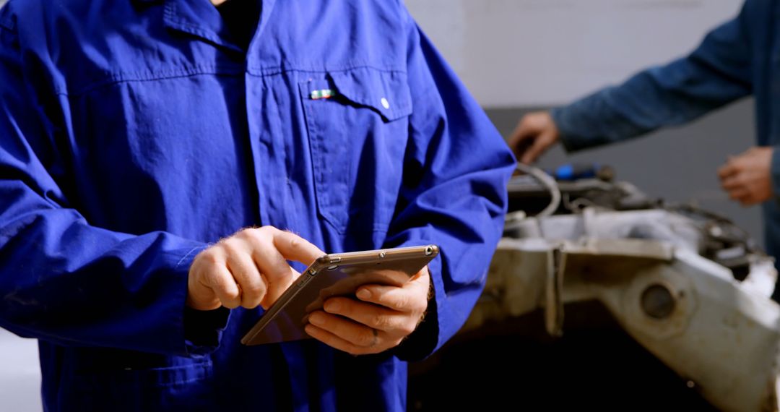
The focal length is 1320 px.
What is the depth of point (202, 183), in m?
1.352
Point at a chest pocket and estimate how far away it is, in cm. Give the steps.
Position in the image: (357, 144)
Opposite edges: (357, 69), (357, 230)
Apparent size = 230 - 69 = 161 px
Real size ~ 17.4 cm
Depth = focal length * real size / apparent size = 1320 * 17.4 / 161 = 142.7 cm
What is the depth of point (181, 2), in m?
1.383
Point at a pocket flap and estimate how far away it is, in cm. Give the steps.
Position in the image: (376, 90)
Opposite edges: (329, 74), (411, 103)
Apparent size = sqrt((411 - 329)**2 + (103 - 74)**2) = 87 px
Real size ~ 9.5 cm
Depth = focal length * real size / apparent size = 1320 * 9.5 / 87 = 144.1 cm
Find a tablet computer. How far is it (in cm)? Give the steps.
Position in the image: (333, 285)
Opposite edges: (241, 340), (435, 245)
Apparent size = sqrt((435 - 241)**2 + (340 - 245)**2) = 216 px
Real size ~ 20.5 cm
Depth = focal length * real size / apparent size = 1320 * 20.5 / 216 = 125.3 cm
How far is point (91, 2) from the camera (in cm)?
139.0
